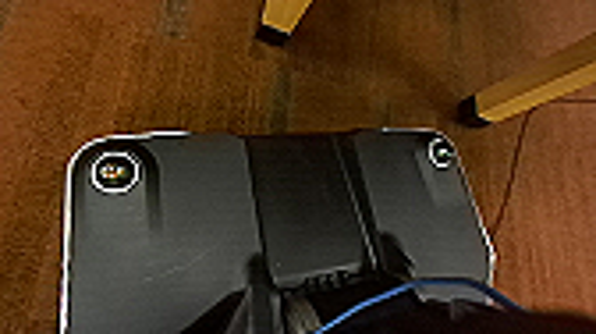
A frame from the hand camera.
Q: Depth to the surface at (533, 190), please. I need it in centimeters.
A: 110.0cm
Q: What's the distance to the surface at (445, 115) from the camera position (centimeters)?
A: 106.0cm
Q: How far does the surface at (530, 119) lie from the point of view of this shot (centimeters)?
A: 118.8cm
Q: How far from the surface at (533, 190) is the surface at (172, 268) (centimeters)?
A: 119.1cm
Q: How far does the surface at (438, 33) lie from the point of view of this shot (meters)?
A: 1.133m
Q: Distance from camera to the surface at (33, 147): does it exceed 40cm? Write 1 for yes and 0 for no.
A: 1
